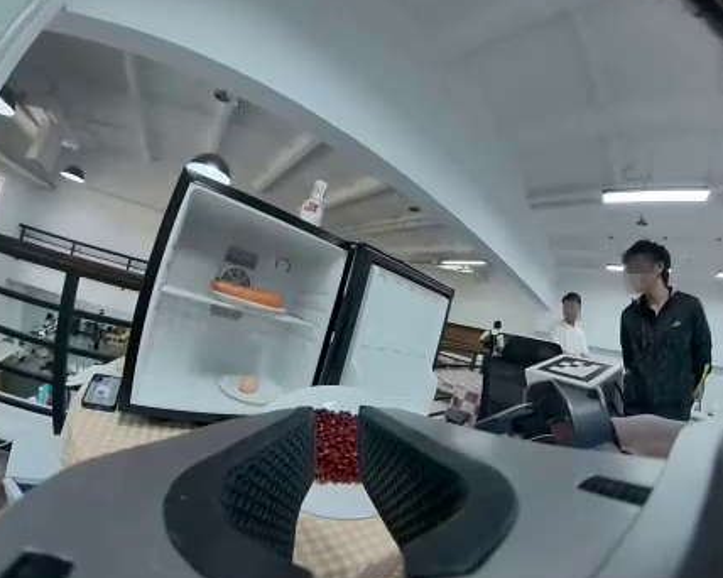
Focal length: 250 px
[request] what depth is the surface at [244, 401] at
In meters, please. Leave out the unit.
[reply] 0.513
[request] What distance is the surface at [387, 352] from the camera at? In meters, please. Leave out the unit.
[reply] 0.669
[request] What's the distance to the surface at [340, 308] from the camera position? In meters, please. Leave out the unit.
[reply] 0.609
